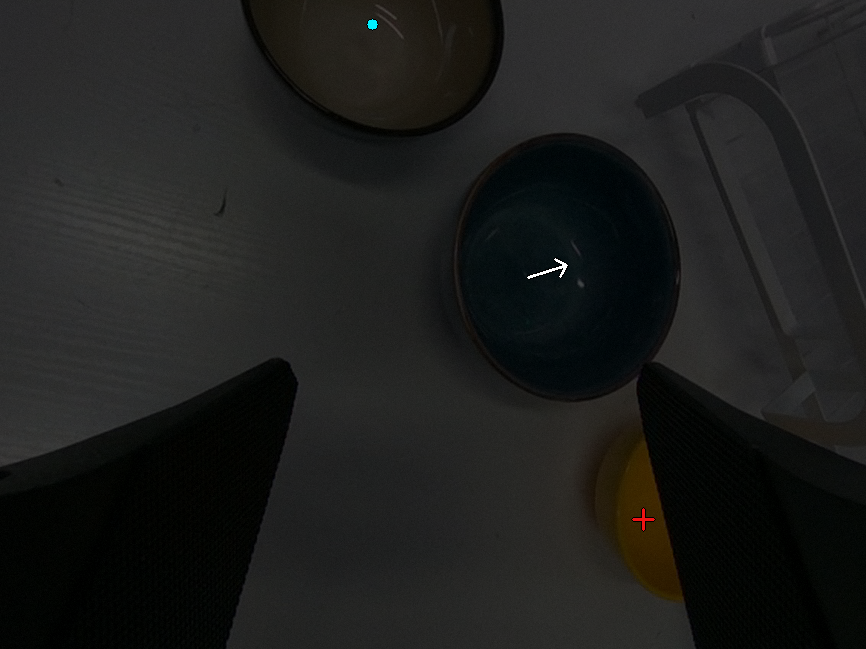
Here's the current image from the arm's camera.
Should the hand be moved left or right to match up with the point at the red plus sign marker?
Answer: right
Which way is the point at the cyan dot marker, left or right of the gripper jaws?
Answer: left
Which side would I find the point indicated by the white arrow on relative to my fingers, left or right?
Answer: right
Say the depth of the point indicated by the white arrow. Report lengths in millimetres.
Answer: 377
